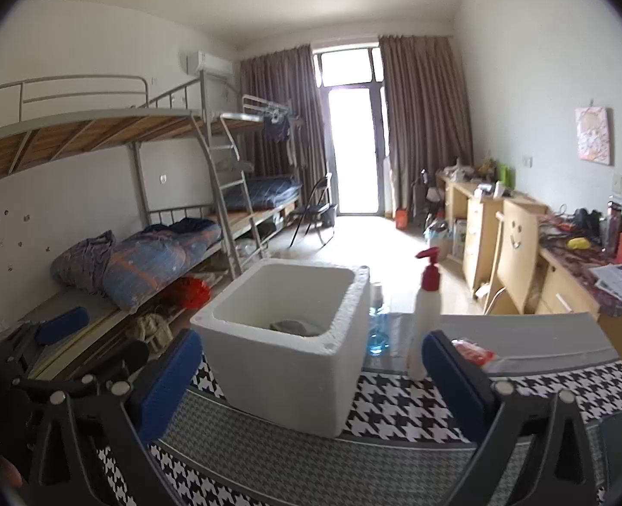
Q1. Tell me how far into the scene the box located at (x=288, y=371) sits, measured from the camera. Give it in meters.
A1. 0.2

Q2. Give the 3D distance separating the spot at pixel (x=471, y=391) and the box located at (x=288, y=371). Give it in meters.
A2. 0.2

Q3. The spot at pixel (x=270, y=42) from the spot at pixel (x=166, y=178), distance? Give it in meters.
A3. 2.7

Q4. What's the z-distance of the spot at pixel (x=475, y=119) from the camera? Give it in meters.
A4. 2.6

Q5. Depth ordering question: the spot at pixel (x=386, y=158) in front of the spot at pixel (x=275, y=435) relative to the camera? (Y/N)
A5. N

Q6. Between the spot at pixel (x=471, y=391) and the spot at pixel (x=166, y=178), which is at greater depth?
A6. spot at pixel (x=166, y=178)

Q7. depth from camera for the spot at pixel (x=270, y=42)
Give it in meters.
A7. 3.1

